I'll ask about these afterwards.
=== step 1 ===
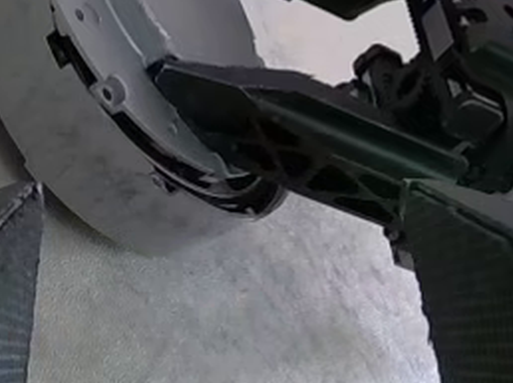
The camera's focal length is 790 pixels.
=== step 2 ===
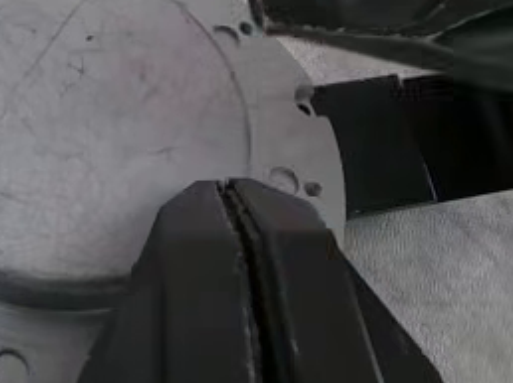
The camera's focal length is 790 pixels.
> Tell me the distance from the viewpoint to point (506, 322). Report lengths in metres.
About 0.159 meters from the camera.
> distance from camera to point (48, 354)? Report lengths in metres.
Estimated at 0.091 meters.
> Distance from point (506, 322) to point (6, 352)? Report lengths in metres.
My estimate is 0.103 meters.
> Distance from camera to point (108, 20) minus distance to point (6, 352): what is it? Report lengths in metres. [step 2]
Something like 0.023 meters.
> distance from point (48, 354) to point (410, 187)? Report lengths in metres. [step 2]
0.079 meters or so.
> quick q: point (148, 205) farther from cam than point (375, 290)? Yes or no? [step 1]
No
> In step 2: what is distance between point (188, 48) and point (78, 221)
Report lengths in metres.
Roughly 0.034 meters in a straight line.
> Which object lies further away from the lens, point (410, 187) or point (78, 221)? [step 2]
Point (410, 187) sits farther back.
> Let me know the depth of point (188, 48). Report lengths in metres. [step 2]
I'd say 0.116 meters.
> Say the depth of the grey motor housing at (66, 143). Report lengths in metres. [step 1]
0.162 meters from the camera.
